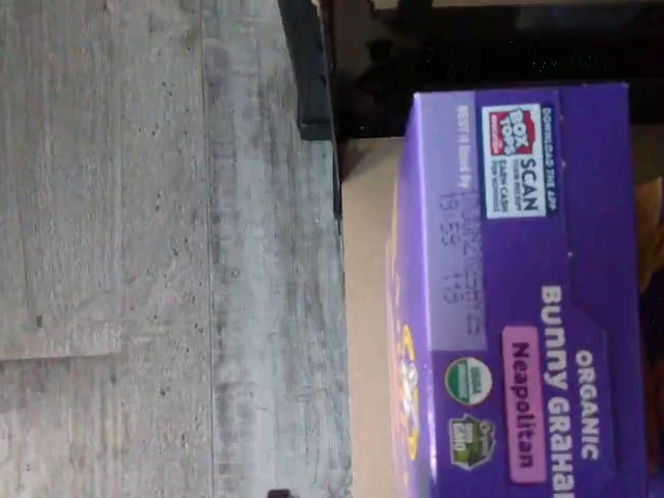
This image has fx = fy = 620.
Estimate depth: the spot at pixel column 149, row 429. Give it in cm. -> 39.6 cm
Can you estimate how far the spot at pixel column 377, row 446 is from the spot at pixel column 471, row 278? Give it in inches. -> 8.5 in
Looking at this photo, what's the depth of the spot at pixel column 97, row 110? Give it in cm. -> 42.2 cm
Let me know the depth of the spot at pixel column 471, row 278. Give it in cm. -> 13.3 cm
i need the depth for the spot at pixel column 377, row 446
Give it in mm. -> 328 mm
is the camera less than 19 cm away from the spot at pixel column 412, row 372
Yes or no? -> yes
